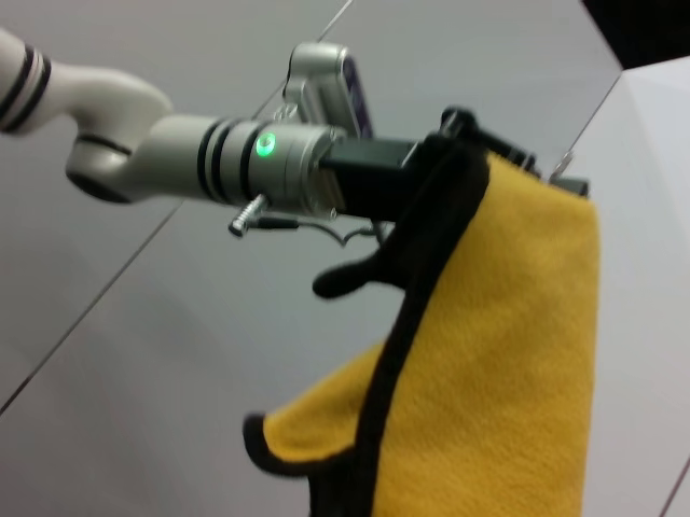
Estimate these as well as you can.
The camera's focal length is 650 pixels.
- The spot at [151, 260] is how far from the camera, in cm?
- ~70.5 cm.
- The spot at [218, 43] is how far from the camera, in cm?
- ~70.9 cm.
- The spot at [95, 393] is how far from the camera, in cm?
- ~69.7 cm.
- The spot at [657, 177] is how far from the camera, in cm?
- ~80.3 cm.
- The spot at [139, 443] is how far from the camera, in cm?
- ~72.4 cm.
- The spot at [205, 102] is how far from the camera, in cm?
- ~71.0 cm.
